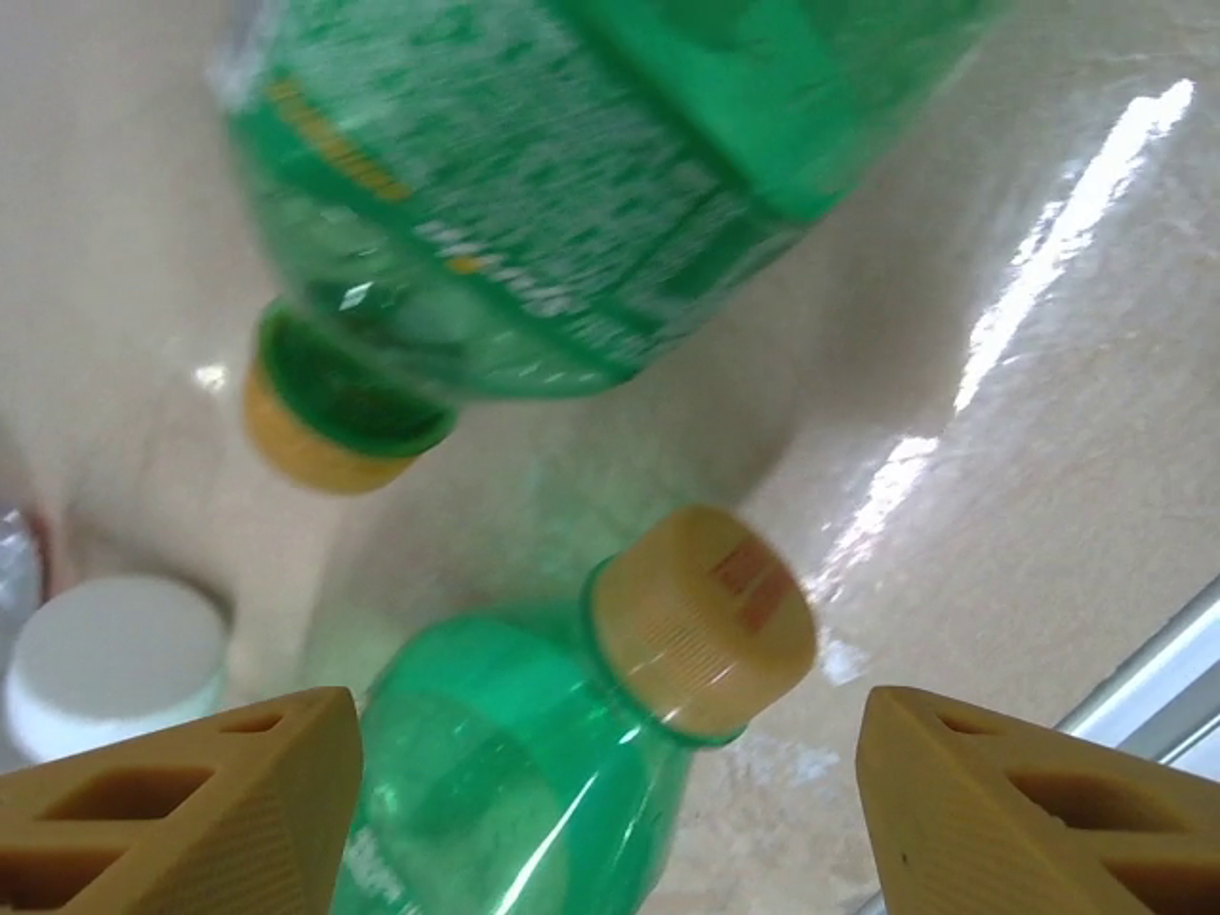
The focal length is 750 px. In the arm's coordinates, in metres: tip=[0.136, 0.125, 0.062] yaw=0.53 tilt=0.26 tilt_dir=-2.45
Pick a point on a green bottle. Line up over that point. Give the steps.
Green bottle: at (515, 801)
Going straight down, the gripper lands at: (627, 674)
Offset right in the image ≈ -0.015 m
Offset up in the image ≈ -0.024 m
Image right, in the arm's axes = (cos(yaw), sin(yaw)) = (cos(0.53), sin(0.53)) = (0.863, 0.506)
Image up, in the arm's axes = (-sin(yaw), cos(yaw)) = (-0.506, 0.863)
Move = offset right × image right + offset up × image up = -0.015 × (0.863, 0.506) + (-0.024) × (-0.506, 0.863) = (-0.001, -0.028) m
New position = tip + move = (0.136, 0.125) + (-0.001, -0.028) = (0.135, 0.097) m
Distance to move = √((-0.001)² + (-0.028)²) = 0.028 m
Lined up before the move (within 0.02 m)? 0.028 ≥ 0.02, so no
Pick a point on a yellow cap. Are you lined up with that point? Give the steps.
Yellow cap: at (702, 620)
Going straight down, the gripper lands at: (627, 674)
Offset right in the image ≈ 0.010 m
Offset up in the image ≈ 0.008 m
Image right, in the arm's axes = (cos(yaw), sin(yaw)) = (cos(0.53), sin(0.53)) = (0.863, 0.506)
Image up, in the arm's axes = (-sin(yaw), cos(yaw)) = (-0.506, 0.863)
Move = offset right × image right + offset up × image up = 0.010 × (0.863, 0.506) + 0.008 × (-0.506, 0.863) = (0.005, 0.012) m
New position = tip + move = (0.136, 0.125) + (0.005, 0.012) = (0.141, 0.137) m
Distance to move = √(0.005² + 0.012²) = 0.013 m
Lined up (within 0.02 m)? 0.013 < 0.02, so yes
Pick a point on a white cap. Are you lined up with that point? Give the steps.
White cap: at (105, 658)
Going straight down, the gripper lands at: (627, 674)
Offset right in the image ≈ -0.115 m
Offset up in the image ≈ -0.037 m, ignoring height (the point only appears above the landing spot because of the viewpoint)
Image right, in the arm's axes = (cos(yaw), sin(yaw)) = (cos(0.53), sin(0.53)) = (0.863, 0.506)
Image up, in the arm's axes = (-sin(yaw), cos(yaw)) = (-0.506, 0.863)
Move = offset right × image right + offset up × image up = -0.115 × (0.863, 0.506) + (-0.037) × (-0.506, 0.863) = (-0.081, -0.090) m
New position = tip + move = (0.136, 0.125) + (-0.081, -0.090) = (0.055, 0.035) m
Distance to move = √((-0.081)² + (-0.090)²) = 0.121 m
Lined up (within 0.02 m)? 0.121 ≥ 0.02, so no
